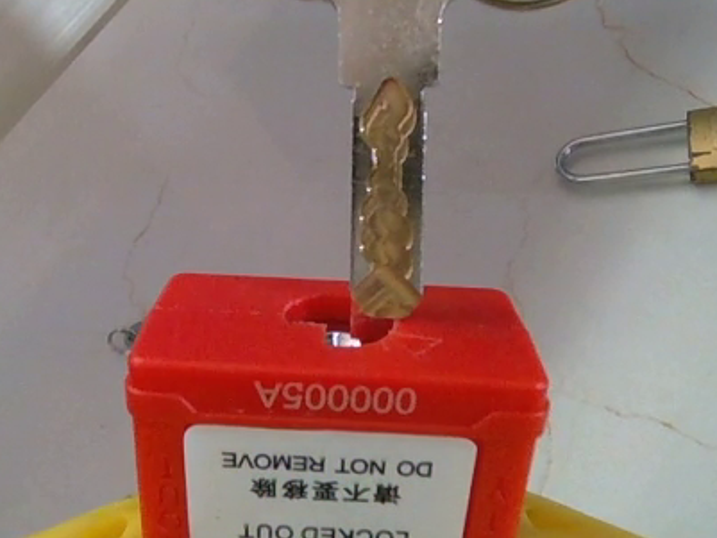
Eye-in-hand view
- distance from camera to point column 624, row 161 (inches)?
= 10.9
- Does point column 0, row 245 or point column 408, row 395 sit farther from the camera?
= point column 0, row 245
- Give me the depth of the red safety padlock located at column 340, row 383. (in inches)
= 2.5
- Quick one: depth of point column 356, row 24 (inches)?
= 2.6
- Relative to the camera, is the key located at column 385, row 186 farther off than point column 512, row 52? Answer yes or no.
= no
- Does point column 122, row 526 fall at a range of less than 1.4 inches from the camera? Answer yes or no.
= no
- Compute the depth of point column 387, row 84 in camera coordinates. (in inches)
= 2.7
- Not the pixel distance, the real one: how far is the key located at column 385, row 186 from the red safety padlock located at column 340, row 383 (inches)?
= 0.8
